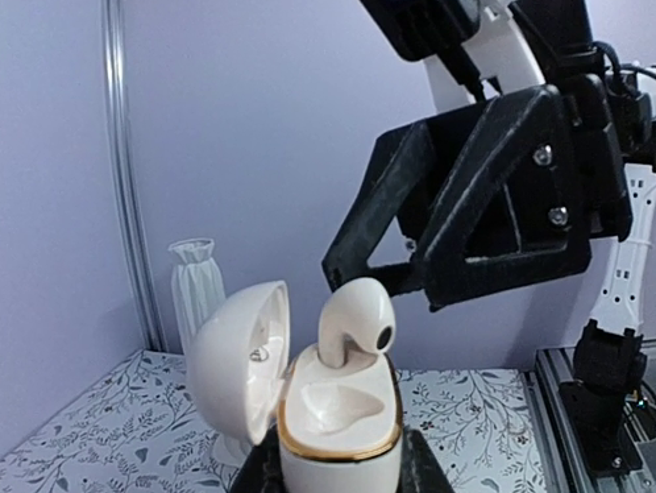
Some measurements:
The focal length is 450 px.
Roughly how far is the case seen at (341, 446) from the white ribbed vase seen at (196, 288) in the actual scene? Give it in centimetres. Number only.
58.6
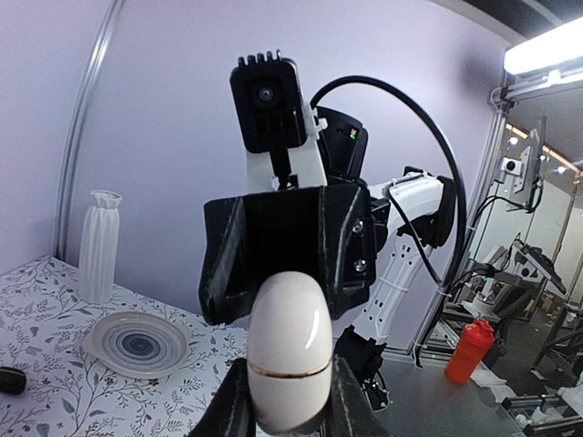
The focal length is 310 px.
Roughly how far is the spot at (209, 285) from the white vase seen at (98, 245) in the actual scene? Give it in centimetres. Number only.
56.5
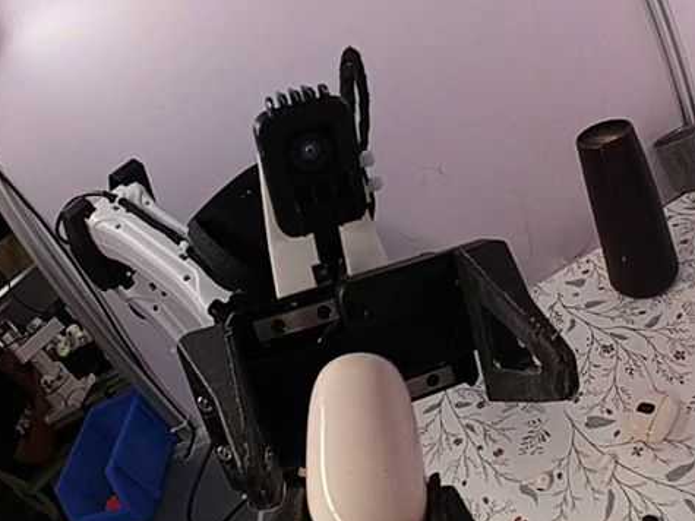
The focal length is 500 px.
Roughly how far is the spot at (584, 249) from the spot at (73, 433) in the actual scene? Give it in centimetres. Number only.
140.2
